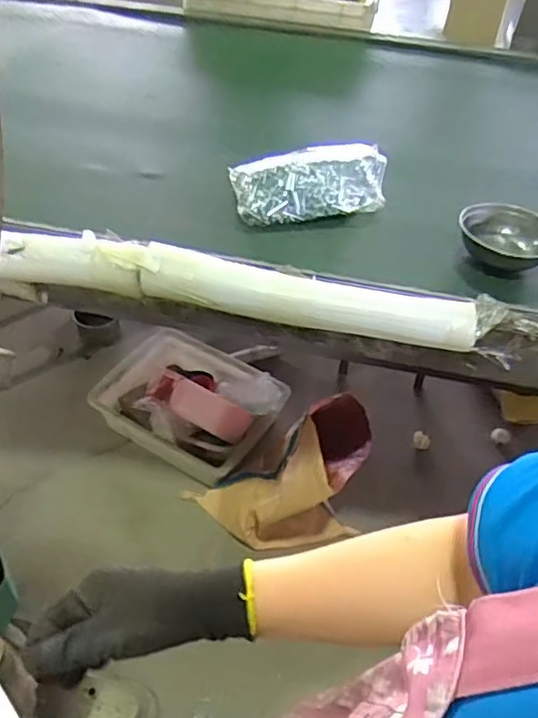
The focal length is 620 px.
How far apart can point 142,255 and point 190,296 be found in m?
0.097

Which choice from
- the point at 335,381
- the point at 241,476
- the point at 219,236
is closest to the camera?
the point at 219,236

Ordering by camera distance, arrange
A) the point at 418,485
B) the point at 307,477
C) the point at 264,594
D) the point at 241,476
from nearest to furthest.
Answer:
the point at 264,594, the point at 307,477, the point at 241,476, the point at 418,485

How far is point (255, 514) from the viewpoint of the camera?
1.536 m

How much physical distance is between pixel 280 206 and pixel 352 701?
74.7cm

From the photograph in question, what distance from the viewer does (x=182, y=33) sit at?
1.644 m

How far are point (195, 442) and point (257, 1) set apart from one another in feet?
4.111

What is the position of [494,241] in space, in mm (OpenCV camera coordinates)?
(393, -205, 1088)

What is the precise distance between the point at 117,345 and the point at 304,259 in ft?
4.326

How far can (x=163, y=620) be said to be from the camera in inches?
16.62

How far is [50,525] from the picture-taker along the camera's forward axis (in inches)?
61.47

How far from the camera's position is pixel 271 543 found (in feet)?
5.394

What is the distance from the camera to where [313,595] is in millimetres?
410

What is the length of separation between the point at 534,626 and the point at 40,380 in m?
1.709

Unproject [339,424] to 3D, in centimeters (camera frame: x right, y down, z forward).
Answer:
(18.2, 17.0, 160.5)

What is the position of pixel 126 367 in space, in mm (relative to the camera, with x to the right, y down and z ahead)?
(-432, 26, 1890)

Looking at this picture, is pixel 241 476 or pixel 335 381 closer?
pixel 241 476

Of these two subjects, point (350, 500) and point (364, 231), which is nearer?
point (364, 231)

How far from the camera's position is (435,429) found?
76.15 inches

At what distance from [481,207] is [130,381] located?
114.6cm

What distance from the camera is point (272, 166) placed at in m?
1.089

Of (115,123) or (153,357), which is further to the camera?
(153,357)

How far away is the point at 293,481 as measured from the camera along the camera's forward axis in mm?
1409
